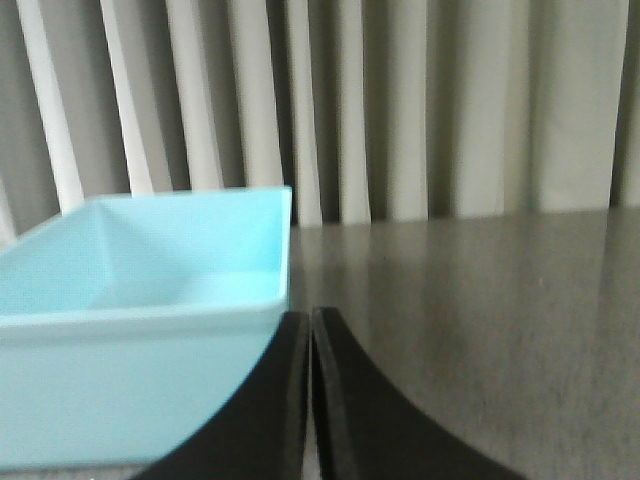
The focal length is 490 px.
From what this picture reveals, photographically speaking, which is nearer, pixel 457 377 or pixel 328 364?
pixel 328 364

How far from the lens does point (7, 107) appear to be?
742mm

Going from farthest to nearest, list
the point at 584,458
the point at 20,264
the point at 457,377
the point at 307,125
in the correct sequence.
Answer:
the point at 307,125 > the point at 20,264 > the point at 457,377 > the point at 584,458

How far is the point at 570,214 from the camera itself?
76.7 centimetres

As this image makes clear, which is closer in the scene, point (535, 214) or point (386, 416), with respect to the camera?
point (386, 416)

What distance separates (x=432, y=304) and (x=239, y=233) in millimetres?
241

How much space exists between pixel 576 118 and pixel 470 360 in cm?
51.5

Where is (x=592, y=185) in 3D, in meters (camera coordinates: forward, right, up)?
(0.780, 0.429, 0.051)

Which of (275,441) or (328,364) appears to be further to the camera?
(328,364)

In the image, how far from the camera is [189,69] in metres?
0.721

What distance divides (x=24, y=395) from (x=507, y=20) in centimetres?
71.0

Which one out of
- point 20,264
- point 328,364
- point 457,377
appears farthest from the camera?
point 20,264

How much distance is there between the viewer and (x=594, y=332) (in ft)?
1.406

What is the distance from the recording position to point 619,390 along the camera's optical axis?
35.1 cm

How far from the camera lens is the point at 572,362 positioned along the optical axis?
15.24 inches

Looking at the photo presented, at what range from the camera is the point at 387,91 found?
0.751m

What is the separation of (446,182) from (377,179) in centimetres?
11.4

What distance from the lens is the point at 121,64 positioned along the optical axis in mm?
708

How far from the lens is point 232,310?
11.03 inches

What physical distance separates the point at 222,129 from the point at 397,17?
30.9 centimetres

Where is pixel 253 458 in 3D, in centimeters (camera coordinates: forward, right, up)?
(6.1, -0.8, -3.0)

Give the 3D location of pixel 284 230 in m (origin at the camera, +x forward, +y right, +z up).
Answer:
(0.396, -0.029, -0.010)

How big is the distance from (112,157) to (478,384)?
0.652 metres
